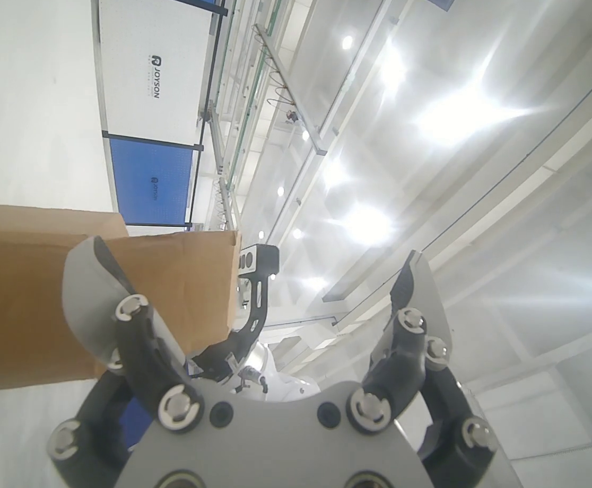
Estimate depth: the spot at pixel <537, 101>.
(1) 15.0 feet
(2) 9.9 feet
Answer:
(2)
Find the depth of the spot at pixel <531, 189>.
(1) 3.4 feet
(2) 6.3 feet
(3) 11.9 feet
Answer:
(3)
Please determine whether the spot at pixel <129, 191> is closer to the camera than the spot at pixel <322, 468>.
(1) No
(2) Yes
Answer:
(1)
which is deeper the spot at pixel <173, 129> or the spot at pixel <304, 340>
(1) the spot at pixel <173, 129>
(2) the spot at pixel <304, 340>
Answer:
(2)
